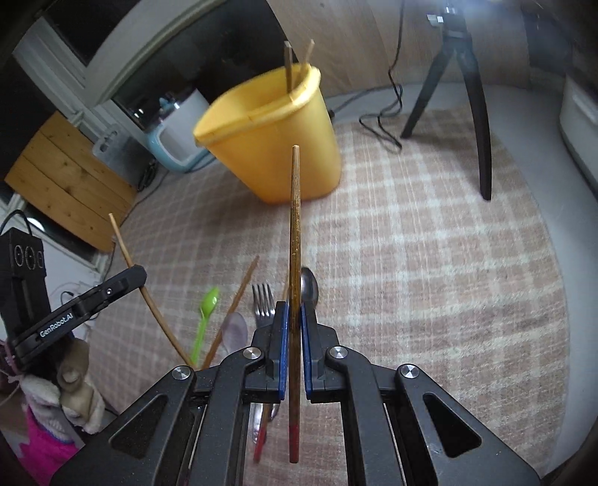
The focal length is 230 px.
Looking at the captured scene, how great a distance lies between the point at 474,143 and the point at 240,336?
39.9 centimetres

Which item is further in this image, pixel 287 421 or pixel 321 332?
pixel 287 421

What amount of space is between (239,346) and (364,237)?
7.15 inches

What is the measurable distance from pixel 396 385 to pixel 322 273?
17.8 cm

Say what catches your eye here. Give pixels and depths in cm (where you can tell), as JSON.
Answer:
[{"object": "metal spoon", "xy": [310, 286], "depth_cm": 22.5}, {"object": "clear spoon", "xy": [235, 329]}, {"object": "green spoon", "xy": [209, 303], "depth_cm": 27.4}, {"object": "black tripod", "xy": [474, 93]}, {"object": "cable", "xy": [378, 125]}, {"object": "fork", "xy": [263, 299], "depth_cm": 24.7}]

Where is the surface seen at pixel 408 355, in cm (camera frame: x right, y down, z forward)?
(9.9, 9.4, 16.8)

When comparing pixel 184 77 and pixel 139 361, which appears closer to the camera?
pixel 139 361

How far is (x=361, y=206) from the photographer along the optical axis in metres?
0.26

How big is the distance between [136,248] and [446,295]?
578mm

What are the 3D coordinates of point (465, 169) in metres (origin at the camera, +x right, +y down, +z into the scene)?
(0.212, -0.099, 0.218)

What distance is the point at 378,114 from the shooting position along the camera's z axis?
32.3 centimetres

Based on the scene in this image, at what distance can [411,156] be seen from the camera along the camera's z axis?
25.9cm

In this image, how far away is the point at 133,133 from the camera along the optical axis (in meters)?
0.58

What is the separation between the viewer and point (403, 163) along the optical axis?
0.26m

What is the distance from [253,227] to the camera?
31.0 cm

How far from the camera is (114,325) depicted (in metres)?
0.37

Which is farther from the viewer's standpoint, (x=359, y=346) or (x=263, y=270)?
(x=263, y=270)

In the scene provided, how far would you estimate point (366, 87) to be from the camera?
0.37 meters
